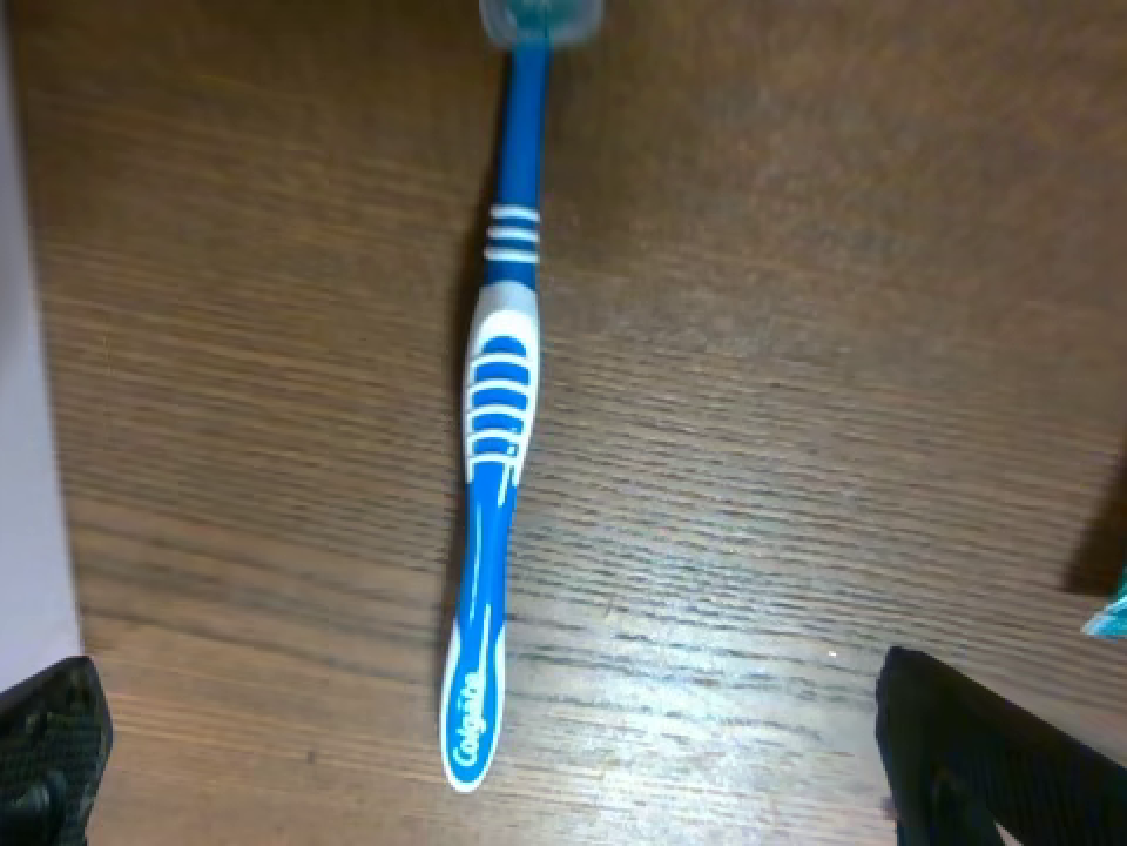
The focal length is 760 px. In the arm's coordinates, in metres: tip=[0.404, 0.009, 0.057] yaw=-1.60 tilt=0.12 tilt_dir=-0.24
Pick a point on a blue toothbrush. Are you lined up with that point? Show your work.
Blue toothbrush: at (508, 318)
Spot straight below the gripper: (466, 513)
Error right in the picture ≈ 0.007 m
Error up in the picture ≈ 0.039 m
Picture right, in the arm's axes = (cos(yaw), sin(yaw)) = (cos(-1.60), sin(-1.60)) = (-0.029, -1.000)
Picture up, in the arm's axes = (-sin(yaw), cos(yaw)) = (1.000, -0.029)
Move = error right × picture right + error up × picture up = 0.007 × (-0.029, -1.000) + 0.039 × (1.000, -0.029) = (0.039, -0.008) m
Target = tip + move = (0.404, 0.009) + (0.039, -0.008) = (0.443, 0.001) m
Length of the move = √(0.039² + (-0.008)²) = 0.040 m
Lined up (within 0.02 m)? 0.040 ≥ 0.02, so no
